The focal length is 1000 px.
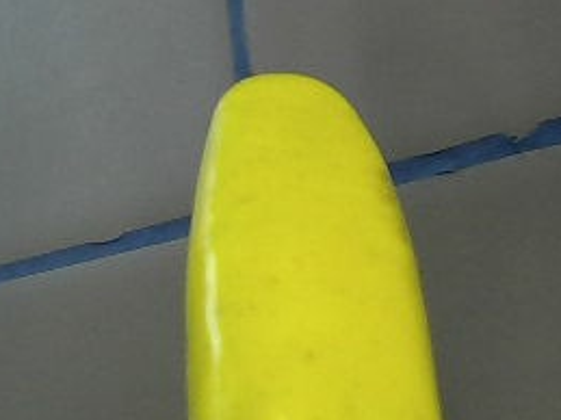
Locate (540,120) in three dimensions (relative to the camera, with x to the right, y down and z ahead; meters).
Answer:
(0.098, -0.034, 0.382)

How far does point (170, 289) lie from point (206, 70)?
0.11 metres

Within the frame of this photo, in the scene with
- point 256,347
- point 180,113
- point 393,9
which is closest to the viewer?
point 256,347

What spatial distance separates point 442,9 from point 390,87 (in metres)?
0.04

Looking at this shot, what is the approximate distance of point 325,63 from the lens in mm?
447

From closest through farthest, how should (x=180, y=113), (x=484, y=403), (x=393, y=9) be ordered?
(x=484, y=403), (x=393, y=9), (x=180, y=113)

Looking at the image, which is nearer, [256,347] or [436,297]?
[256,347]

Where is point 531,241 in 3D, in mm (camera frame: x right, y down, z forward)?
(93, 11, 379)

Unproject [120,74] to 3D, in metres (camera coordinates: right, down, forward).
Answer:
(-0.086, -0.073, 0.531)

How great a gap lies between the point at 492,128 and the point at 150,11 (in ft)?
0.70

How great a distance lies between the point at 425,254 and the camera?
0.41 m

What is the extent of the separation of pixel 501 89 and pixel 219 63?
15.1 cm

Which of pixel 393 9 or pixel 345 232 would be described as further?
pixel 393 9

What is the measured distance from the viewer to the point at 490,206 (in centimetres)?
39.0

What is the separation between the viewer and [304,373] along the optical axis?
13.6 centimetres

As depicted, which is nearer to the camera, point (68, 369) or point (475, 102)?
point (475, 102)

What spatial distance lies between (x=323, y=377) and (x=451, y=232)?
0.889 feet

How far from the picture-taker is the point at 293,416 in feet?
0.44

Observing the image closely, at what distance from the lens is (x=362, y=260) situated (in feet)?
0.49

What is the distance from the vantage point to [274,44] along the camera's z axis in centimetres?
46.7

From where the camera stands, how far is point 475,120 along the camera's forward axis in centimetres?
39.9

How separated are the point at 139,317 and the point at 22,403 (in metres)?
0.10

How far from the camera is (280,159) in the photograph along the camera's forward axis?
163 mm
